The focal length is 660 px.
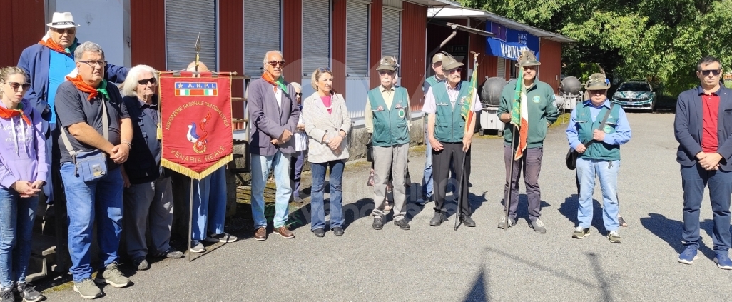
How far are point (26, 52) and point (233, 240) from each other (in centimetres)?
251

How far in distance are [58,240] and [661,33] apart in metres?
27.7

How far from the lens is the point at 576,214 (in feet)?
26.5

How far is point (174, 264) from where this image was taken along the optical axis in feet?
18.8

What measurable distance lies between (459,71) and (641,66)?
77.9ft

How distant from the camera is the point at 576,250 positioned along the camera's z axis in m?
6.43

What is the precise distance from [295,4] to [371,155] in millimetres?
5233

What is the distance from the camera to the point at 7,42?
23.1 feet

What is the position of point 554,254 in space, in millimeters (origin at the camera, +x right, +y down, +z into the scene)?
(1779, 975, 6248)

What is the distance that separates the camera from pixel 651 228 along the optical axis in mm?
7427

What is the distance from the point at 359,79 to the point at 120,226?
933cm

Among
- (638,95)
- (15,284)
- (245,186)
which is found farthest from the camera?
(638,95)

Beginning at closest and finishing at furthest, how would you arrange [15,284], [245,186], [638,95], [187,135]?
1. [15,284]
2. [187,135]
3. [245,186]
4. [638,95]

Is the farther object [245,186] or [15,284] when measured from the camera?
[245,186]

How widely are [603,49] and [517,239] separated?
27189mm

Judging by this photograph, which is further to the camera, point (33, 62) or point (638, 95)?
point (638, 95)

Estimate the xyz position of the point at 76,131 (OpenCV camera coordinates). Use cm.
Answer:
(-209, -14, 474)

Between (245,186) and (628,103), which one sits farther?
(628,103)

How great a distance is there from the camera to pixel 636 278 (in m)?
5.58

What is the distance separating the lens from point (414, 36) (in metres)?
16.4

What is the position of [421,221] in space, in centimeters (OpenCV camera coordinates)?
(63, 81, 758)

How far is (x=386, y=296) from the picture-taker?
500 centimetres

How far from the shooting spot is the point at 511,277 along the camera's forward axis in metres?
5.52
